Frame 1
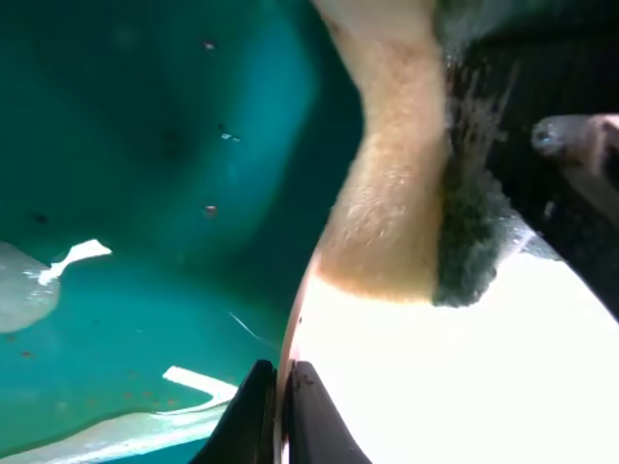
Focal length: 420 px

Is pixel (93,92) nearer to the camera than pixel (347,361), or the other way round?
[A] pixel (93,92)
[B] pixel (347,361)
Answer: [A]
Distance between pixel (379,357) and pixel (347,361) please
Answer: 0.010 meters
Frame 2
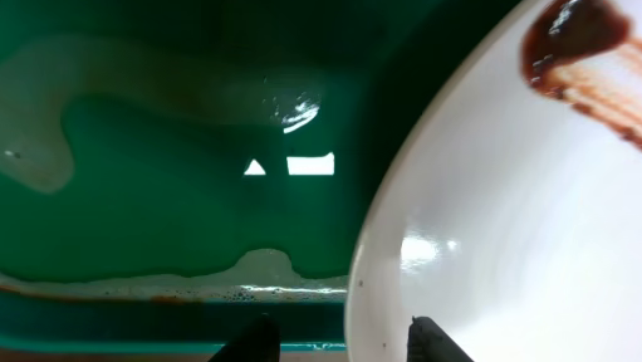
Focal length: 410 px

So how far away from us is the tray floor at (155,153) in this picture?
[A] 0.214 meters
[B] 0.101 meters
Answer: [B]
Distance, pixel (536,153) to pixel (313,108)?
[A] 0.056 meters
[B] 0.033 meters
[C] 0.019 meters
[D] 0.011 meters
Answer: [A]
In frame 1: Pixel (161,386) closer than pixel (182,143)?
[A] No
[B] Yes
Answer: [A]
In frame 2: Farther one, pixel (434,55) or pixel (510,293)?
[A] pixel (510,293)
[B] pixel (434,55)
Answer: [A]
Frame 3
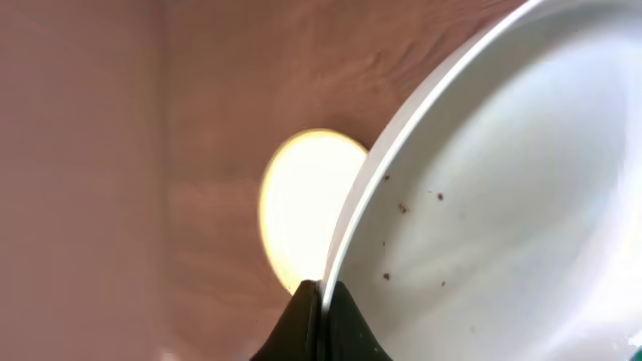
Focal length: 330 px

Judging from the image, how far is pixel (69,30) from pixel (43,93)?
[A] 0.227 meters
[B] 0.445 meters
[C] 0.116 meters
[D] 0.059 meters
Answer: [C]
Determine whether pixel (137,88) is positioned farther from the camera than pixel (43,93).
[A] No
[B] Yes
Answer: [B]
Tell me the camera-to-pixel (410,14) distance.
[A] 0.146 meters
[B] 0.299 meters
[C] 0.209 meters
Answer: [B]
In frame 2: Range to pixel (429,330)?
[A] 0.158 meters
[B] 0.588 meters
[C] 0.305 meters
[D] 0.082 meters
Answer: [D]
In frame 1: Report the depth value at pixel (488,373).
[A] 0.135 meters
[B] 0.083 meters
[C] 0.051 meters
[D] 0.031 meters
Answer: [A]
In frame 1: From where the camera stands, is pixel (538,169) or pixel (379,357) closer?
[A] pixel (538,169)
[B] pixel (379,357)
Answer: [A]
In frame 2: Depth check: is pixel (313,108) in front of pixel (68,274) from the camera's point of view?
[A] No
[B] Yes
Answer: [B]
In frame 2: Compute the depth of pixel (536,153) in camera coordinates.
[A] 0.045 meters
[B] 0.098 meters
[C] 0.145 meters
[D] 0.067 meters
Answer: [B]
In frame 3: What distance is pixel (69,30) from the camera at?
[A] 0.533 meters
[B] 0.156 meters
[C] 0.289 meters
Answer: [A]
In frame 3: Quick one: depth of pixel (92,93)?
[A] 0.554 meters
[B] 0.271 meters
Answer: [A]
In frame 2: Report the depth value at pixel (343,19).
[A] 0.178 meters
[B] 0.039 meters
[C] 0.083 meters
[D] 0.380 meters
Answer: [C]
